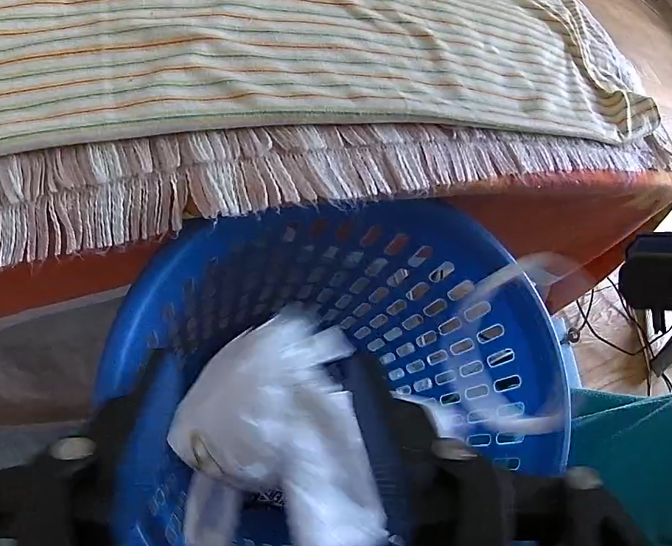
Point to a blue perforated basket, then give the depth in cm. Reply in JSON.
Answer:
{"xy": [471, 327], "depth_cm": 30.1}

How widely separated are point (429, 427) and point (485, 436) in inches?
9.22

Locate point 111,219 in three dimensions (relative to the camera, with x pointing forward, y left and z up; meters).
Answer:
(0.141, 0.076, 0.018)

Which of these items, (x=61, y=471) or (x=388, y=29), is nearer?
(x=61, y=471)

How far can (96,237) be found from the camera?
0.139 m

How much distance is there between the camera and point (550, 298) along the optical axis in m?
0.539

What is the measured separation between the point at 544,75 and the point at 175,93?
0.241 metres

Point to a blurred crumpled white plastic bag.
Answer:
(279,445)

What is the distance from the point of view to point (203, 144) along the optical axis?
0.157 meters

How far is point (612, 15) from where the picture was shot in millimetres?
1297

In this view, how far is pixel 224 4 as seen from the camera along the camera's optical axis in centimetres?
18.3

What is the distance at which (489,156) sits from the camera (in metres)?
0.215

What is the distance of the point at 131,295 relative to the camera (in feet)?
0.588

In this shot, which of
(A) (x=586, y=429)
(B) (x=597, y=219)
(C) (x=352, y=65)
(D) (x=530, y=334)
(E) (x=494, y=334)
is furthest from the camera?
(B) (x=597, y=219)

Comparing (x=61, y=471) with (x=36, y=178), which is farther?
(x=36, y=178)

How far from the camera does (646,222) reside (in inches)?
15.16

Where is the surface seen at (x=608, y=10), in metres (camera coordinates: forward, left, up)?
(1.299, -1.102, 0.956)

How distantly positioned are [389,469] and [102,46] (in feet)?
0.607

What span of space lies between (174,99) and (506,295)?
21.5cm
